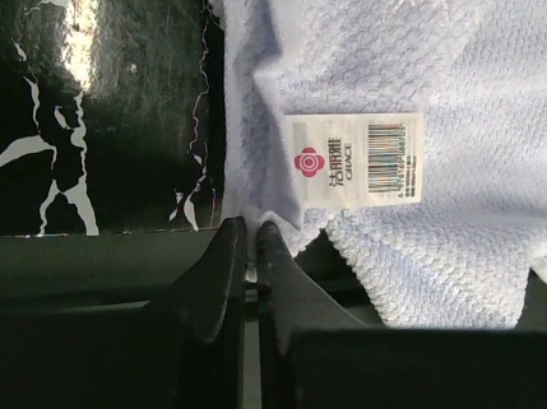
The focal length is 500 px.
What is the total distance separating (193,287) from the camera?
95 mm

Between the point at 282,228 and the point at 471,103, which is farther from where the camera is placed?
the point at 471,103

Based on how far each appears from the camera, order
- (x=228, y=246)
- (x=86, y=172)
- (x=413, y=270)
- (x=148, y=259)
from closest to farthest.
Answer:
(x=228, y=246)
(x=86, y=172)
(x=148, y=259)
(x=413, y=270)

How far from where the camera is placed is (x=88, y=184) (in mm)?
144

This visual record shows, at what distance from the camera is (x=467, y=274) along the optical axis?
0.20 meters

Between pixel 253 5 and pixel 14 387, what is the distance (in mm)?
120

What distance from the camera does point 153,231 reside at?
161 millimetres

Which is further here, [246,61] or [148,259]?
[148,259]

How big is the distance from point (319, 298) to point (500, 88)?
0.17 metres

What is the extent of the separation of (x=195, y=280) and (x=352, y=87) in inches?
3.16

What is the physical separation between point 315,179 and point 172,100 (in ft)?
0.16

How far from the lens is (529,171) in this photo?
25.1 centimetres

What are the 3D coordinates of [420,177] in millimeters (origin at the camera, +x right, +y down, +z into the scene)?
(48, -9, 165)

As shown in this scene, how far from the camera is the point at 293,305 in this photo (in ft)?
0.28

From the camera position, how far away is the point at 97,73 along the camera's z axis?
0.13 meters

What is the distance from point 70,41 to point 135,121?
2.9 centimetres

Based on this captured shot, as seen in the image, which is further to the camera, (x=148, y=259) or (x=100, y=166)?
(x=148, y=259)

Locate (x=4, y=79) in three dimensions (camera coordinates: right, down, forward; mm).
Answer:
(-69, -32, 123)

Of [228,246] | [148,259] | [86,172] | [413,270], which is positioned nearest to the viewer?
[228,246]

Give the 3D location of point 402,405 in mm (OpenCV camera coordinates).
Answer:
(9, 15, 38)

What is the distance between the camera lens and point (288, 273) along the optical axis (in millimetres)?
105

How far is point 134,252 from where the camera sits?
0.531ft

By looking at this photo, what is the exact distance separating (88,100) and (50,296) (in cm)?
6.2
